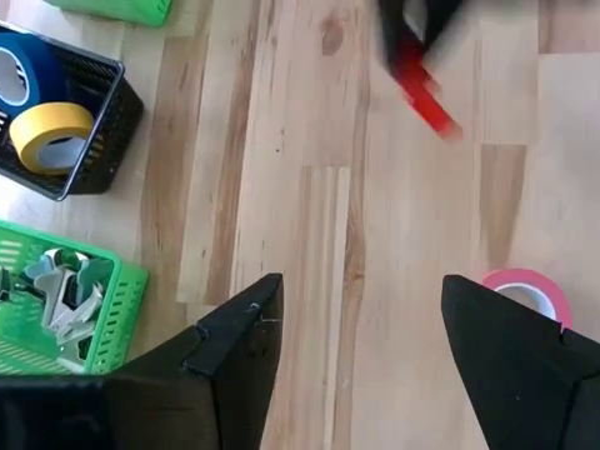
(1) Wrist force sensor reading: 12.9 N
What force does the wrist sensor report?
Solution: 12.9 N
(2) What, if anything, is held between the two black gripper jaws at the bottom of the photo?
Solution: Nothing is held between the two jaws, which are apart.
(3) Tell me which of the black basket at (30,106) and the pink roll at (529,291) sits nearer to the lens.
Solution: the pink roll
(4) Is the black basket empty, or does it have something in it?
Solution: The black basket has rolls of tape in it.
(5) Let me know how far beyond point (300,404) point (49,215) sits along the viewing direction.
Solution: 3.0 in
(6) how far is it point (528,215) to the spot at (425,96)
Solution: 4.8 in
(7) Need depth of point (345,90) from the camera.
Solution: 12.6 in
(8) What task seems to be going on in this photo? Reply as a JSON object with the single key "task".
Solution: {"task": "sorting small items into baskets on a table"}
